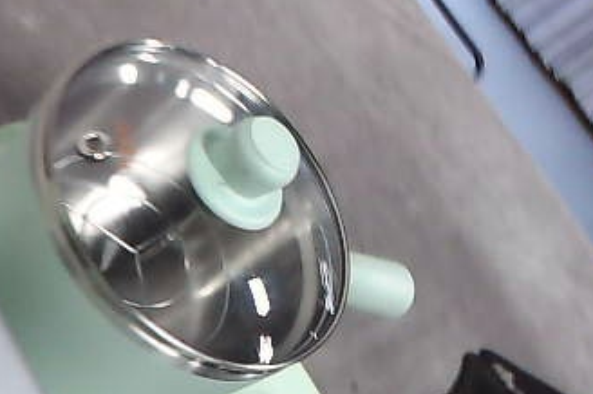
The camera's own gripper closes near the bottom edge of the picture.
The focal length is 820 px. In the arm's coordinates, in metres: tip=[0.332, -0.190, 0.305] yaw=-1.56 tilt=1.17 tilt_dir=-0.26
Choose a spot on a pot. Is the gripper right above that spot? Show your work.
Pot: at (122, 290)
Spot straight below the gripper: below the picture
Error right in the picture ≈ 0.052 m
Error up in the picture ≈ 0.118 m
Picture right, in the arm's axes = (cos(yaw), sin(yaw)) = (cos(-1.56), sin(-1.56)) = (0.011, -1.000)
Picture up, in the arm's axes = (-sin(yaw), cos(yaw)) = (1.000, 0.011)
Move = error right * picture right + error up * picture up = 0.052 * (0.011, -1.000) + 0.118 * (1.000, 0.011) = (0.119, -0.051) m
Target = tip + move = (0.332, -0.190) + (0.119, -0.051) = (0.451, -0.241) m
Distance to move = sqrt(0.119^2 + (-0.051)^2) = 0.129 m
Lined up (within 0.02 m)? 0.129 >= 0.02, so no
